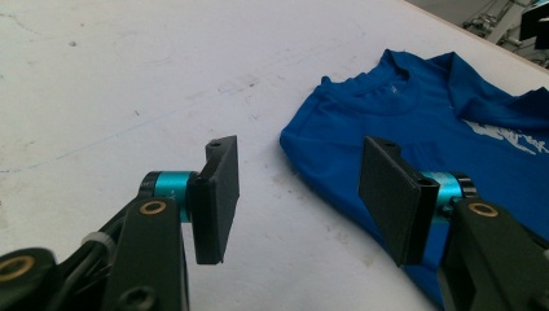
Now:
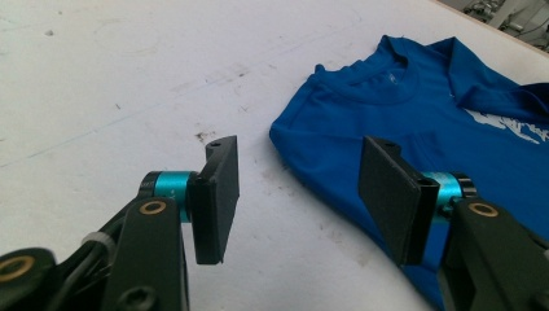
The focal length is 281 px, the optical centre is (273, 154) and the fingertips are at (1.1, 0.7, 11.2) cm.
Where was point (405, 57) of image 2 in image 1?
[407, 70]
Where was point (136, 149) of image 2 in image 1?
[155, 153]
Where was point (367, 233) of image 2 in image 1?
[371, 235]
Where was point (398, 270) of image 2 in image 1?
[400, 270]
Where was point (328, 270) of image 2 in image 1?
[335, 269]
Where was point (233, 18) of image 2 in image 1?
[243, 31]
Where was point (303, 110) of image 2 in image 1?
[310, 119]
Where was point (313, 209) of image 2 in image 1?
[321, 211]
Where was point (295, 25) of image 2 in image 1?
[302, 38]
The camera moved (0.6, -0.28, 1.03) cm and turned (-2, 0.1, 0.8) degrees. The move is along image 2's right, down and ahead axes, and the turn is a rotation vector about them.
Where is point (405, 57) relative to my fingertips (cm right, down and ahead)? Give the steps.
In image 1: (407, 70)
Lens distortion: small
Without the rotation = (407, 70) rotated by (2, -0.1, -0.8) degrees = (407, 57)
Parallax in x = 407 - 405 = 2 px, too small to triangulate
Estimated depth ≈ 29.0 cm
Right of the camera ≈ 13.8 cm
Down from the camera ≈ -10.1 cm
From the fingertips = (right, down, depth) - fingertips = (13.8, -10.1, 29.0) - (1.1, 0.7, 11.2) = (12.7, -10.8, 17.8) cm
If I closed now, would that point be between the fingertips? no
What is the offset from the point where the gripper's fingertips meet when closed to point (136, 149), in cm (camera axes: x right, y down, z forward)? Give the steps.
In image 1: (155, 153)
Lens distortion: small
Without the rotation = (155, 153) rotated by (2, -0.1, -0.8) degrees = (154, 145)
Parallax in x = 154 - 136 = 18 px
Pixels from centre = 154 - 273 = -119 px
Depth = (focal length × move right - pixels from centre × move ahead) / parallax = (281 × 0.6 - (-119) × 1.03) / 18 = (168.6 - (-122.57)) / 18 = 291.17 / 18 = 16.2 cm
Right of the camera = (x - centre x) × depth / focal length = (136 - 273) × 16.2 / 281 = -7.9 cm
Down from the camera = (y - centre y) × depth / focal length = (149 - 154) × 16.2 / 281 = -0.3 cm
From the fingertips = (right, down, depth) - fingertips = (-7.9, -0.3, 16.2) - (1.1, 0.7, 11.2) = (-9.0, -1.0, 5.0) cm
If I closed now, would that point be between the fingertips? no
